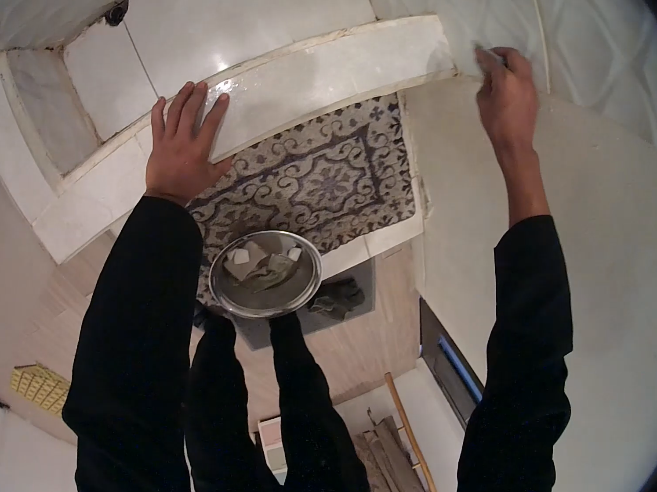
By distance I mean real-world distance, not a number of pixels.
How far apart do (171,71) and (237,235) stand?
41.1 centimetres

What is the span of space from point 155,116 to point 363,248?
25.43 inches

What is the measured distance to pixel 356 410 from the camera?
1616 millimetres

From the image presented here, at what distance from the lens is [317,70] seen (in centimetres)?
30.4

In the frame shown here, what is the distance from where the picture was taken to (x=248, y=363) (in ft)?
3.82

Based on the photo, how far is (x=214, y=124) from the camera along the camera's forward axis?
0.28 metres

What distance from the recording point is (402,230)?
0.80 metres

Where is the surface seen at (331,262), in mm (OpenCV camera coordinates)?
(9, 47, 781)

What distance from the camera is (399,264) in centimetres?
106.7

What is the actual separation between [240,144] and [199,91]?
9.1cm

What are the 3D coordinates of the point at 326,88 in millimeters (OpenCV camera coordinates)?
(1, -210, 320)

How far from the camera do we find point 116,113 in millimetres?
370

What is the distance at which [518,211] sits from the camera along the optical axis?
24.7cm

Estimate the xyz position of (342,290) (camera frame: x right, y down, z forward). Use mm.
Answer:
(51, 154, 940)

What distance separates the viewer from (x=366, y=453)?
1.27 m

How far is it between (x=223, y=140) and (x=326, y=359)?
121.2 cm
